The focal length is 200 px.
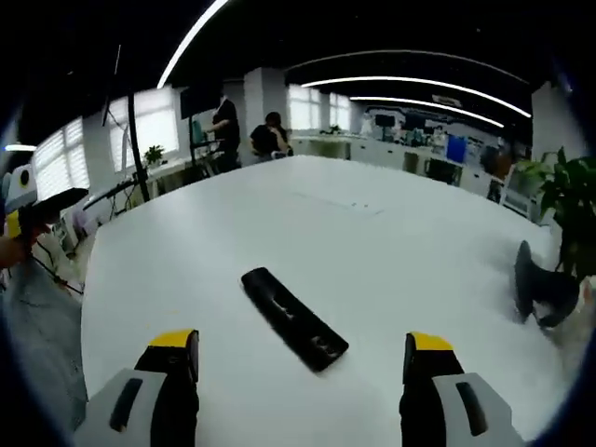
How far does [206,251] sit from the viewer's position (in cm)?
30.3

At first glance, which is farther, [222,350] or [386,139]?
[386,139]

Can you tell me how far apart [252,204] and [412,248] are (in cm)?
36.2

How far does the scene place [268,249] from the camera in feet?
1.001

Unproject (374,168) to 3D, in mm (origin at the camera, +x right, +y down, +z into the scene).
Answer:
(342, -314, 804)

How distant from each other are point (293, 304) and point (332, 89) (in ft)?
16.416

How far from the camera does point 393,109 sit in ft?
11.720

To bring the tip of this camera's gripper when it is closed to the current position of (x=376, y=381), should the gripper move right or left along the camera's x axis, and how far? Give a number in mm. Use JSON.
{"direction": "right", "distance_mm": 56}

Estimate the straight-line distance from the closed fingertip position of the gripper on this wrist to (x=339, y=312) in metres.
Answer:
0.081

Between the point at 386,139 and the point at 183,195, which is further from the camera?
the point at 386,139

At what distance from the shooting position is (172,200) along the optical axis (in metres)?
0.561

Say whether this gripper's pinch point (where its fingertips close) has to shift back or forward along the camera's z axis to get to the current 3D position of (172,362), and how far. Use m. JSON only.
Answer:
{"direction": "back", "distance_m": 0.067}

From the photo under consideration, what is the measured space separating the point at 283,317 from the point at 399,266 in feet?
0.583

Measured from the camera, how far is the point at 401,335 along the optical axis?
16.2 cm

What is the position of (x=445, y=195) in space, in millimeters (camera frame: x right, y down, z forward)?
(498, -145, 523)

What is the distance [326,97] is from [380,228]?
4602 millimetres

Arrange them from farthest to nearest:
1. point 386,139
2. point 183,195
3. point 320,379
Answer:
point 386,139 > point 183,195 > point 320,379

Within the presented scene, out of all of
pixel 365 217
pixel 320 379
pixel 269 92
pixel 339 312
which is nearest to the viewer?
pixel 320 379

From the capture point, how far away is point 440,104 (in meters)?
2.533

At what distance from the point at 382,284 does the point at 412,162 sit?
7.809 feet

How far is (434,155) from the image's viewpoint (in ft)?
5.345

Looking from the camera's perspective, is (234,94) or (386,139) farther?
(386,139)

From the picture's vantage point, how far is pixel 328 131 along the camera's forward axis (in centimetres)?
373.5

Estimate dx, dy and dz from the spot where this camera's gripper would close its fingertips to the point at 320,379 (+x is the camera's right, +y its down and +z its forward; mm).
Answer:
(7, 65, 8)

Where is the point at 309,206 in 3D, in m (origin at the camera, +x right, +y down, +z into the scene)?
(0.024, -0.070, 0.439)

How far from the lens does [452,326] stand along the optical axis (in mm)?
156

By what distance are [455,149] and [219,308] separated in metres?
2.487
